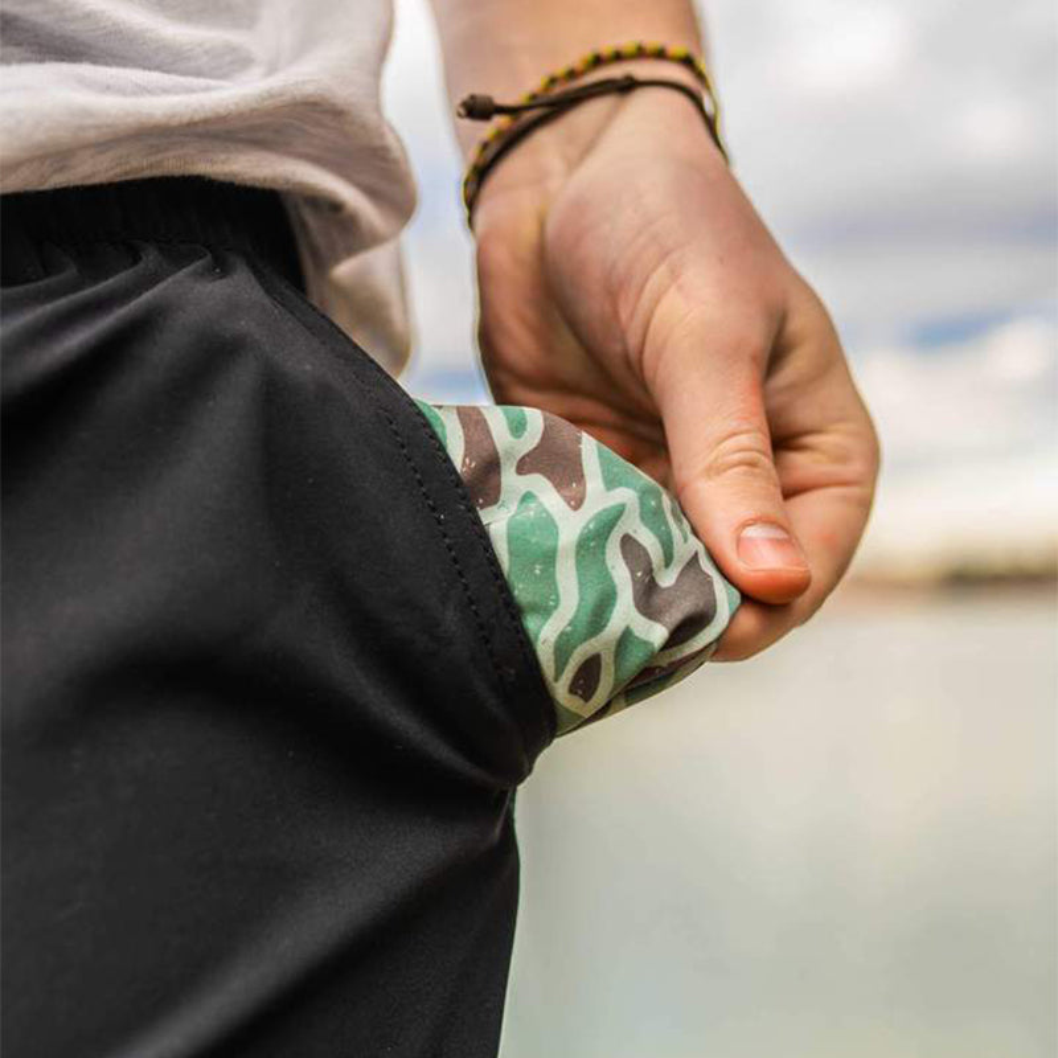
### How far back from the lens is the black and yellow bracelet near (x=570, y=99)? A rough figure will do.
0.50 meters

